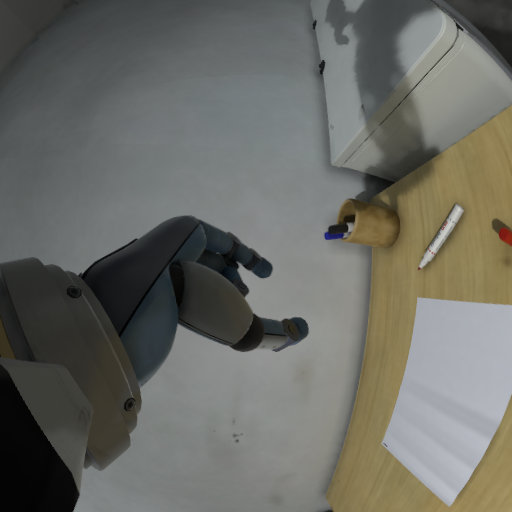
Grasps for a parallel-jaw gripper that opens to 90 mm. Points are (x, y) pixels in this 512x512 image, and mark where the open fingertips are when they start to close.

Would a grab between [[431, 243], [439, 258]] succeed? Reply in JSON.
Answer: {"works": true}

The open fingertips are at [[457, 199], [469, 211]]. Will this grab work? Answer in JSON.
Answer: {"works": false, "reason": "off_balance"}

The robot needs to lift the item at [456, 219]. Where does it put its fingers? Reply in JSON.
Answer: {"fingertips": [[433, 233], [449, 250]]}

